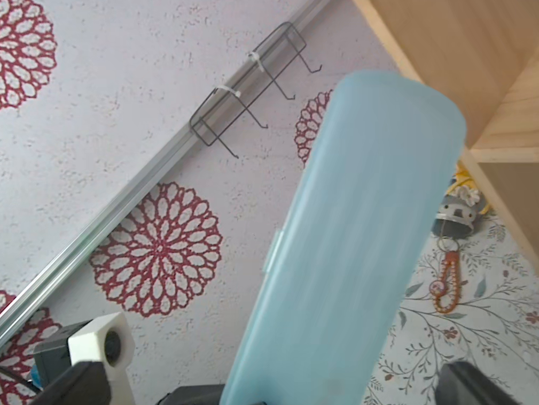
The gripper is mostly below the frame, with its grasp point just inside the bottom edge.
Tell me the gap between the fingertips and the light blue case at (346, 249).

10.9 centimetres

